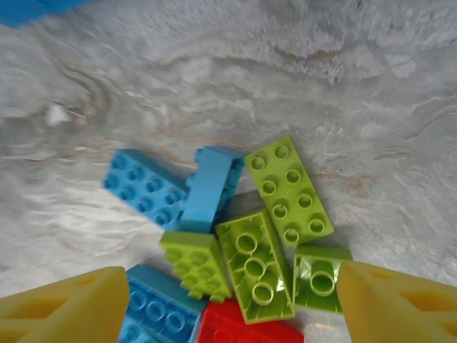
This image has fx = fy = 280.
Reading across the image the way English is read, which one comes earlier, the lime green lego seen at 194,253 or the studs-up lime brick seen at 286,189?

the lime green lego

If objects are stored in an array ordered by image column, with index 0 at the left, which gets the last index: the lime green lego seen at 194,253 or the studs-up lime brick seen at 286,189?

the studs-up lime brick

